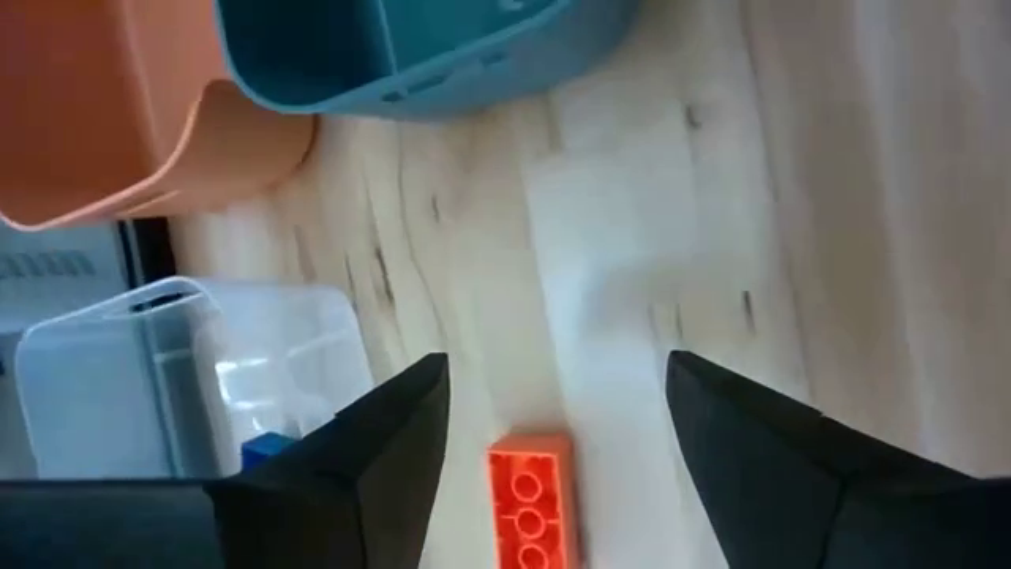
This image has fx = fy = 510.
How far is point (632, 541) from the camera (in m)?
0.221
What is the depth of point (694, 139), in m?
0.198
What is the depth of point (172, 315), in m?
0.299
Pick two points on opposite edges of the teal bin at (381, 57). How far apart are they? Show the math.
True size ≈ 13.3 cm
Edge pixels: (228, 60), (597, 60)
Size in pixels = 597 - 228 = 369 px
